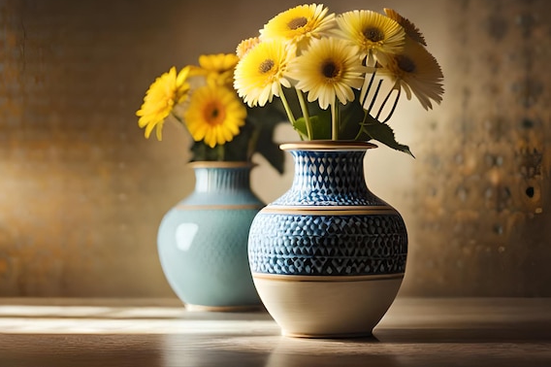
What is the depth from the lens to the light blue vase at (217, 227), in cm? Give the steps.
Edge pixels: (210, 161), (210, 310)
True size across the view: about 22.6 cm
Apparent size = 310 - 161 = 149 px
Focal length: about 1320 px
Depth = focal length * true size / apparent size = 1320 * 22.6 / 149 = 200.2 cm
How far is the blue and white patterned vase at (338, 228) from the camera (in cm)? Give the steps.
Edge pixels: (328, 141), (328, 337)
True size across the view: about 24.7 cm
Apparent size = 337 - 141 = 196 px
Depth = focal length * true size / apparent size = 1320 * 24.7 / 196 = 166.3 cm
